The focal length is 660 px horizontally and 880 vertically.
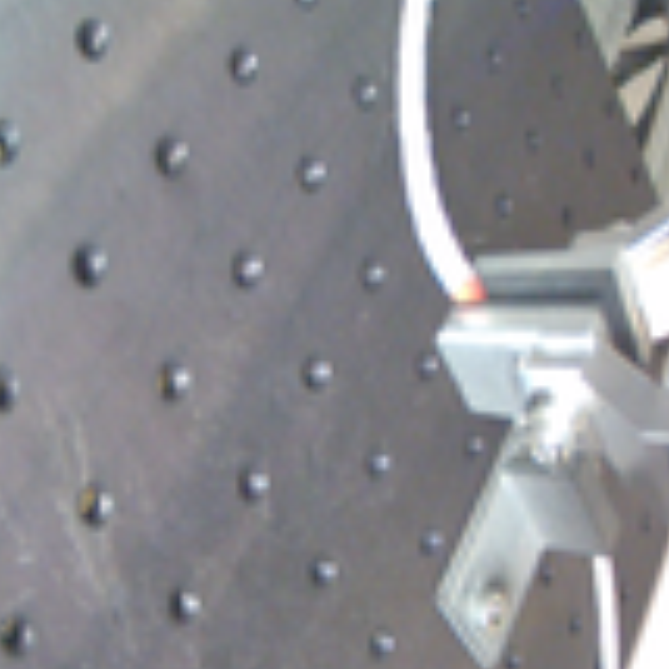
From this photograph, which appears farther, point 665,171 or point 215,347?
point 665,171

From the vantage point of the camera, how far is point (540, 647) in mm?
197

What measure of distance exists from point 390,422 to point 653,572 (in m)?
0.15

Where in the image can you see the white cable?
(415,153)

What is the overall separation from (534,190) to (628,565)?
0.383 ft

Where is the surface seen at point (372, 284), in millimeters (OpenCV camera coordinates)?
(9, -9, 163)

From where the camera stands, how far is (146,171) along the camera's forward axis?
127 millimetres

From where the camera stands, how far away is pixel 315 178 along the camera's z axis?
0.15 meters

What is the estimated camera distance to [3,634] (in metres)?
0.11

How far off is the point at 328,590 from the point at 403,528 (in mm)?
25

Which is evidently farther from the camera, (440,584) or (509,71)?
(509,71)

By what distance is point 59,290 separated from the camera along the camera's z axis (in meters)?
0.12

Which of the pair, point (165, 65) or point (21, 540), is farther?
point (165, 65)

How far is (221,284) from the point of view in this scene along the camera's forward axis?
0.14 meters

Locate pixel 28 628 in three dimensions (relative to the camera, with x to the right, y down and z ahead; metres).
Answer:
(-0.058, 0.042, 0.110)

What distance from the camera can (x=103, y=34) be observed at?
12.3 centimetres

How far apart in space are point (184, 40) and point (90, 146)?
0.091 ft

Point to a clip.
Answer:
(547, 465)

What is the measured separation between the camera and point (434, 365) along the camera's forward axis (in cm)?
17.2
